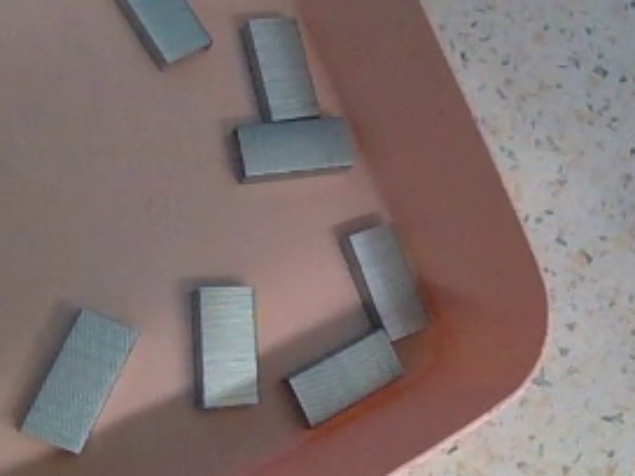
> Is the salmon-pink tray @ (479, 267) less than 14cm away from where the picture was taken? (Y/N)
N
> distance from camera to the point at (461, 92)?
~18.6cm
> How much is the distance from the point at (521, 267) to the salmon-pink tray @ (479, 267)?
~1.3cm
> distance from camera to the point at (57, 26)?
~20.9cm
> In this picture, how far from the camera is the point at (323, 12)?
~21.8cm
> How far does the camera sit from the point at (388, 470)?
~16.7cm
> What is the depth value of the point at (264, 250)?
~21.2cm
